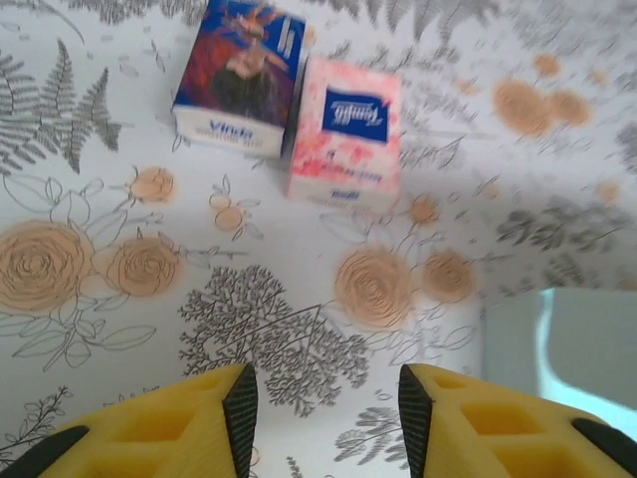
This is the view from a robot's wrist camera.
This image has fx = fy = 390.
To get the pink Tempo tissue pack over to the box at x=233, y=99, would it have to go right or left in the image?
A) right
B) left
B) left
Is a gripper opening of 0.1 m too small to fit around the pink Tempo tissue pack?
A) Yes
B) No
B) No
